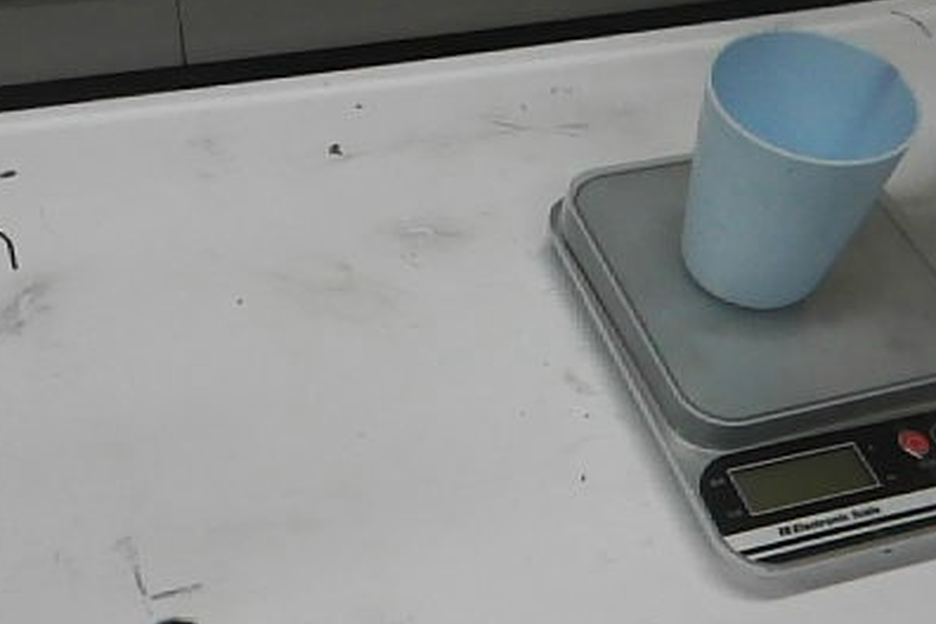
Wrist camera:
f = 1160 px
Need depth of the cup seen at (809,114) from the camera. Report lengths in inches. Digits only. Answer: 17
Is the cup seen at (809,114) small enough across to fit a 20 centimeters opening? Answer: Yes
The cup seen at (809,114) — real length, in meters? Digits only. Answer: 0.10
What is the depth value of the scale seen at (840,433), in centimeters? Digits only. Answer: 44
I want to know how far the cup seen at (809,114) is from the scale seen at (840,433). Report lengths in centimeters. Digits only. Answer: 12
